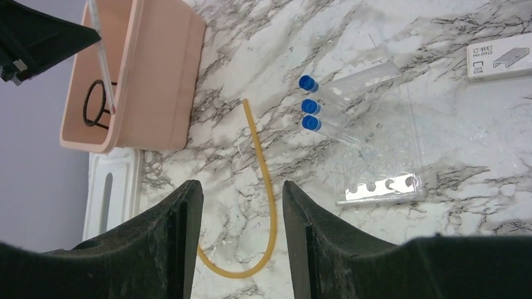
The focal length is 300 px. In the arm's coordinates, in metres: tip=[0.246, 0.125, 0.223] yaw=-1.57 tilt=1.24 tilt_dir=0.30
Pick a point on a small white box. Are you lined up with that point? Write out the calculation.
Small white box: pixel (503, 58)
Going straight down, the gripper lands at: (384, 206)
Offset right in the picture ~ 0.115 m
Offset up in the picture ~ 0.115 m
Picture right, in the arm's axes = (cos(yaw), sin(yaw)) = (cos(-1.57), sin(-1.57)) = (0.001, -1.000)
Picture up, in the arm's axes = (-sin(yaw), cos(yaw)) = (1.000, 0.001)
Move = offset right * picture right + offset up * picture up = 0.115 * (0.001, -1.000) + 0.115 * (1.000, 0.001) = (0.115, -0.115) m
Goal = tip + move = (0.246, 0.125) + (0.115, -0.115) = (0.361, 0.010) m
Length of the move = sqrt(0.115**2 + (-0.115)**2) = 0.163 m
Lined up (within 0.02 m)? 0.163 >= 0.02, so no
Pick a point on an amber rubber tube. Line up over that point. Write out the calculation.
Amber rubber tube: pixel (247, 273)
Going straight down, the gripper lands at: (384, 206)
Offset right in the picture ~ -0.187 m
Offset up in the picture ~ -0.079 m
Picture right, in the arm's axes = (cos(yaw), sin(yaw)) = (cos(-1.57), sin(-1.57)) = (0.001, -1.000)
Picture up, in the arm's axes = (-sin(yaw), cos(yaw)) = (1.000, 0.001)
Move = offset right * picture right + offset up * picture up = -0.187 * (0.001, -1.000) + (-0.079) * (1.000, 0.001) = (-0.079, 0.187) m
Goal = tip + move = (0.246, 0.125) + (-0.079, 0.187) = (0.167, 0.312) m
Length of the move = sqrt((-0.079)**2 + 0.187**2) = 0.203 m
Already lined up (within 0.02 m)? 0.203 >= 0.02, so no
